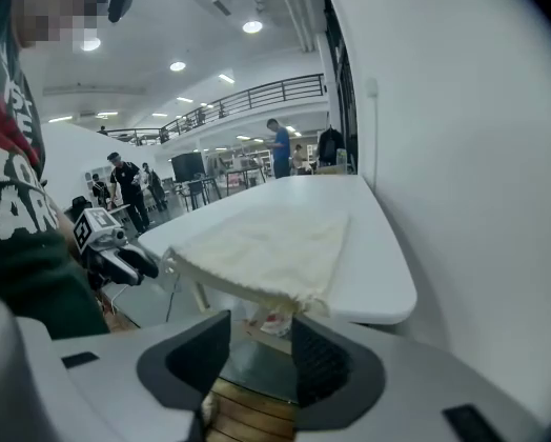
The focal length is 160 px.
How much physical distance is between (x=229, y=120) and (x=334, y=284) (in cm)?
747.2

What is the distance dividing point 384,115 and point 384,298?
83.5 cm

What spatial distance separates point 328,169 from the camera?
1327mm

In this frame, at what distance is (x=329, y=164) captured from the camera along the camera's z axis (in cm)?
350.7

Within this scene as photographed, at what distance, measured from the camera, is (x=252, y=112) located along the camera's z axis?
5600 millimetres

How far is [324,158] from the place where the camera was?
11.611ft

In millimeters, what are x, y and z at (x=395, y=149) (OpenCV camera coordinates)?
(500, -297, 553)

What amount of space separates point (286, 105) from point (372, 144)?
580.0 centimetres

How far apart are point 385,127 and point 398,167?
23.8 cm

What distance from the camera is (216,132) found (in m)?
6.381

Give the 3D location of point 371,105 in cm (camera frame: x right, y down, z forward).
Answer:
(55.7, -66.0, 73.6)

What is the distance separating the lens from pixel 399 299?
0.167m

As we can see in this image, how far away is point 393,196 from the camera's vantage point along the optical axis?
0.597m

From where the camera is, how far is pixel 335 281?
0.683 ft

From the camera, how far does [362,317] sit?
0.153 metres

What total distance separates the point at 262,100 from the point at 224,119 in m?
1.768

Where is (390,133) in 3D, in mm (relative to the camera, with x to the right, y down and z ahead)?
(511, -390, 579)
